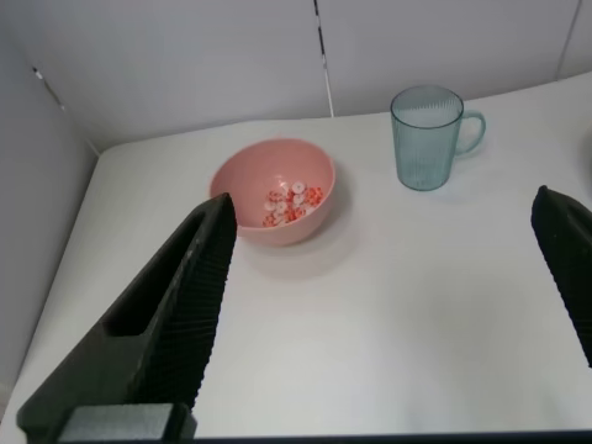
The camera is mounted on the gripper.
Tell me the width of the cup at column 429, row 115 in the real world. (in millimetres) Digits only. 98
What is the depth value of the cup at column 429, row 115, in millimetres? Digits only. 506
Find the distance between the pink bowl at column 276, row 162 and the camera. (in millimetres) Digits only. 520
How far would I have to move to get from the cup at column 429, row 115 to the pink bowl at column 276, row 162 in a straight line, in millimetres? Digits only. 205
